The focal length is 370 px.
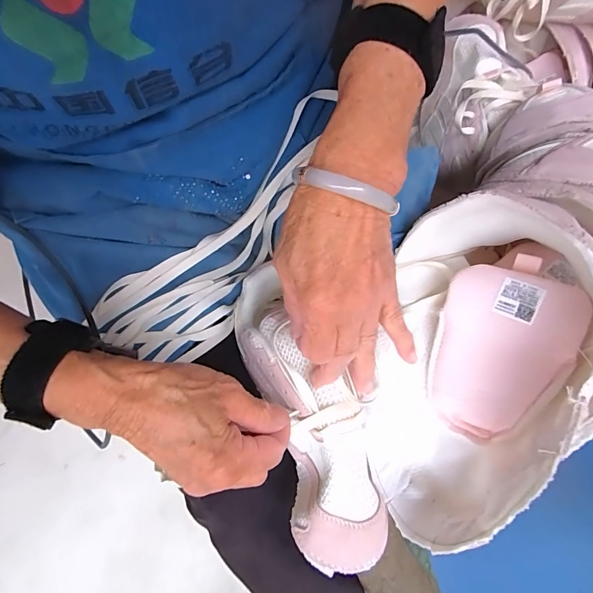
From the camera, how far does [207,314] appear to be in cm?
30.5

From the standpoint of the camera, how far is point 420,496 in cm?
26.8

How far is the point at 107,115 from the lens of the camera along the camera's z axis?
0.23 metres

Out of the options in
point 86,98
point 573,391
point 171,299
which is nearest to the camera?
point 573,391

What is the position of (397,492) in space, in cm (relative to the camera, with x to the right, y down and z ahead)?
(7.4, 14.4, 27.5)

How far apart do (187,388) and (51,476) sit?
58.4cm

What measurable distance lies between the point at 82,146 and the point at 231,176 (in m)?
0.11

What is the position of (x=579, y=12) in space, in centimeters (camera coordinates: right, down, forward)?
(35.7, -35.8, 45.7)

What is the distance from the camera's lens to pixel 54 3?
0.17 m

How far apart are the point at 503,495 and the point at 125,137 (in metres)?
0.33

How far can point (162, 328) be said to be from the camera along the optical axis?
0.971ft

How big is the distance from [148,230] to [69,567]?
1.966ft

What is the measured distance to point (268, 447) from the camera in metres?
0.24

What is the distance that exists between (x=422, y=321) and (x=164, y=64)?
9.76 inches

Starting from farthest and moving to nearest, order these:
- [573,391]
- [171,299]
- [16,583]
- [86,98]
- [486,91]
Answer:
[16,583], [486,91], [171,299], [86,98], [573,391]

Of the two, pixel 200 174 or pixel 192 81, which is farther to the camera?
pixel 200 174

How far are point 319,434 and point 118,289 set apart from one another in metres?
0.19

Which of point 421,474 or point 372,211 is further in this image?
point 421,474

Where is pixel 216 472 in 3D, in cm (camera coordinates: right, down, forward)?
(-4.5, 9.9, 21.1)

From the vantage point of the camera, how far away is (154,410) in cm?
20.5

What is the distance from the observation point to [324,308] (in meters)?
0.21

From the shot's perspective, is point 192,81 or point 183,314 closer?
point 192,81

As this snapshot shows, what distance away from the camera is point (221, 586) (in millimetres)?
579
